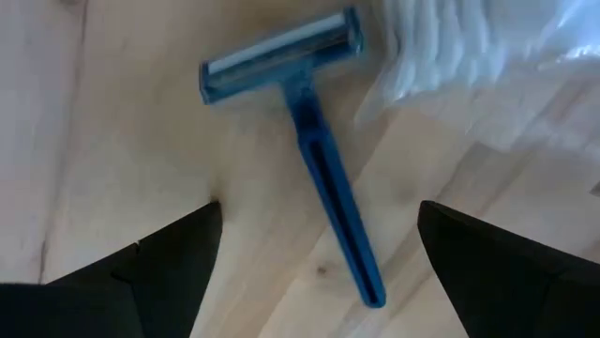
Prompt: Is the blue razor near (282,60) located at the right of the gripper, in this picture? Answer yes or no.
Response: no

